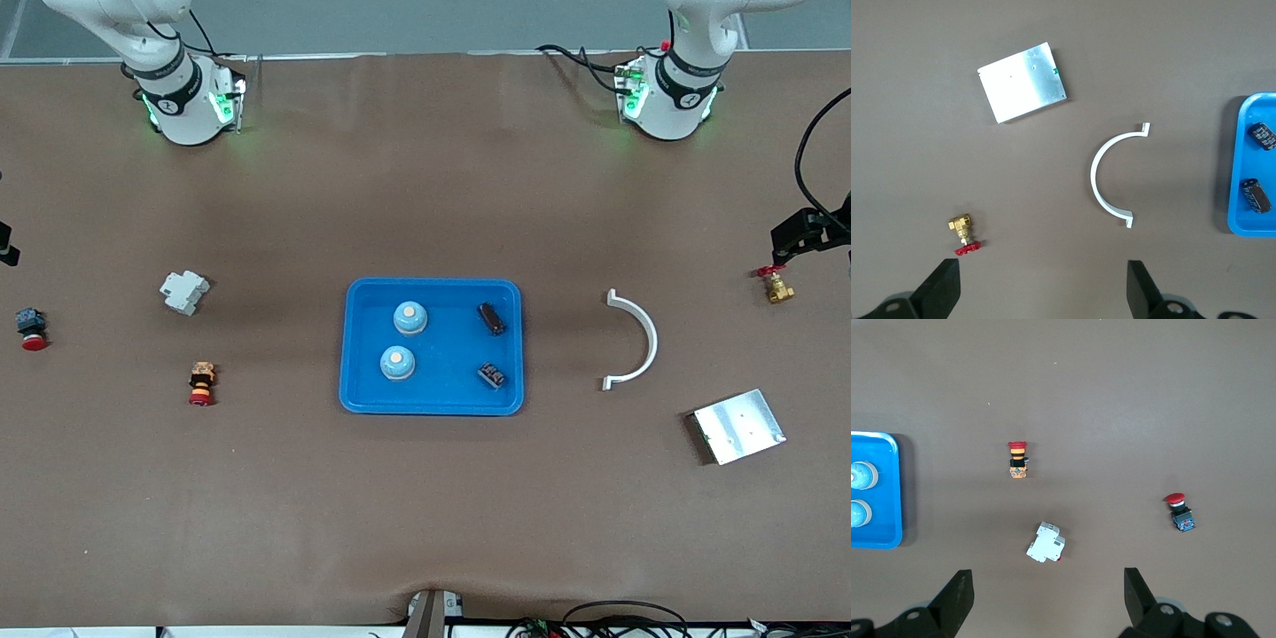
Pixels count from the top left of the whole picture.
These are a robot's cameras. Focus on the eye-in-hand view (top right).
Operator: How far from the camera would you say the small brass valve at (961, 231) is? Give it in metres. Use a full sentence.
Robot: The small brass valve at (961, 231) has a depth from the camera of 0.549 m.
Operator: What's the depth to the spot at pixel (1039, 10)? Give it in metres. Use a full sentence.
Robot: The picture puts the spot at pixel (1039, 10) at a depth of 0.511 m.
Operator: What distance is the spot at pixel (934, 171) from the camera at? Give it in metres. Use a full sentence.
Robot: The distance between the camera and the spot at pixel (934, 171) comes out to 0.557 m.
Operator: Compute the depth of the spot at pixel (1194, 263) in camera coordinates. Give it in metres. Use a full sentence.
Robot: The spot at pixel (1194, 263) is at a depth of 0.571 m.
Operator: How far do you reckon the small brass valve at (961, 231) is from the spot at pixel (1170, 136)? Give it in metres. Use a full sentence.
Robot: Measured point to point, the small brass valve at (961, 231) and the spot at pixel (1170, 136) are 0.441 m apart.
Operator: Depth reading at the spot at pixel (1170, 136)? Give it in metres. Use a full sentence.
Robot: The distance between the lens and the spot at pixel (1170, 136) is 0.536 m.
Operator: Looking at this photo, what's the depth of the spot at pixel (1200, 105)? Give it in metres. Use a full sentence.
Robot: The spot at pixel (1200, 105) appears at a camera distance of 0.527 m.
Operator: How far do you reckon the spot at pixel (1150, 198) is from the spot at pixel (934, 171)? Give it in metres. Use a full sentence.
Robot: The actual distance between the spot at pixel (1150, 198) and the spot at pixel (934, 171) is close to 0.429 m.
